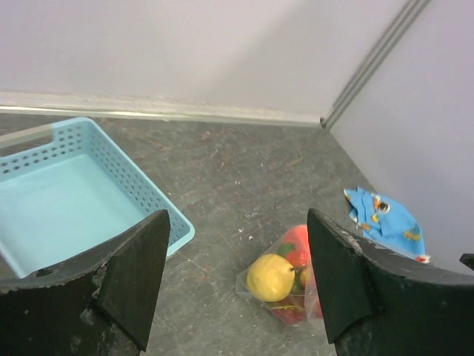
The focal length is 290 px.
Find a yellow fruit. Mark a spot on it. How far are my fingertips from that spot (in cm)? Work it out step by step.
Where the fingertips would meet: at (236, 215), depth ≈ 14.9 cm
Yellow fruit: at (270, 276), depth ≈ 44.3 cm
Forward = object depth − fingertip depth = 44.3 − 14.9 = 29.4 cm
Right of the fingertips ≈ 4.7 cm
Down from the fingertips ≈ 13.2 cm
Total distance = √(forward² + right² + down²) = √(29.4² + 4.7² + 13.2²) = 32.6 cm
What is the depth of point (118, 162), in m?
0.503
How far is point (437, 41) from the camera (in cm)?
75.2
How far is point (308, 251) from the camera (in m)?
0.464
